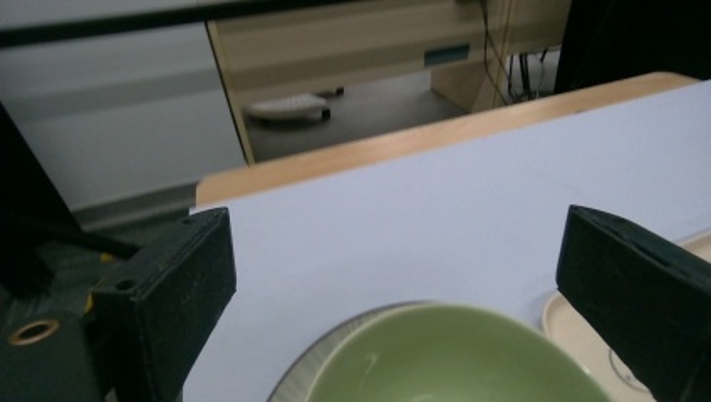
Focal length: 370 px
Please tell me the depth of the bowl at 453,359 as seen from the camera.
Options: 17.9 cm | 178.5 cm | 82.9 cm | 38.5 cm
17.9 cm
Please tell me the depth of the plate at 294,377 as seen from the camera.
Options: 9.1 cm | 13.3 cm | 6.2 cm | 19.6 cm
19.6 cm
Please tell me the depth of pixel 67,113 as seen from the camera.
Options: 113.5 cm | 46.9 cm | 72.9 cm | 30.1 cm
113.5 cm
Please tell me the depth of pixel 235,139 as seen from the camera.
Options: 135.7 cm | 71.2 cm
135.7 cm
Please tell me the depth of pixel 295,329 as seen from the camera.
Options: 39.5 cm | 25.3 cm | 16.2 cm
25.3 cm
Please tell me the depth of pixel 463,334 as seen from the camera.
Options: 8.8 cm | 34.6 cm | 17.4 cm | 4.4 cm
17.4 cm
